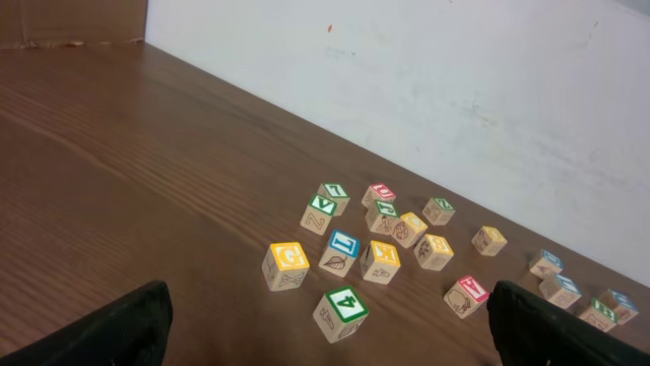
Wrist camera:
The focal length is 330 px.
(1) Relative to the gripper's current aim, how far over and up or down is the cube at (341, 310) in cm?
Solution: 1.2 to the right; 13.7 down
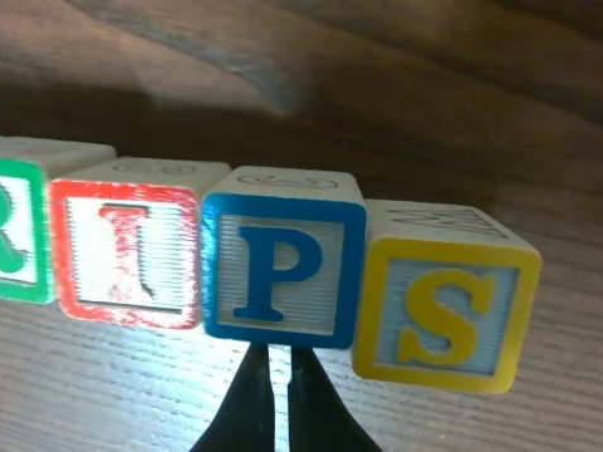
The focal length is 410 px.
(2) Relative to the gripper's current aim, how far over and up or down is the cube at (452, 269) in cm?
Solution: 3.3 to the right; 3.4 up
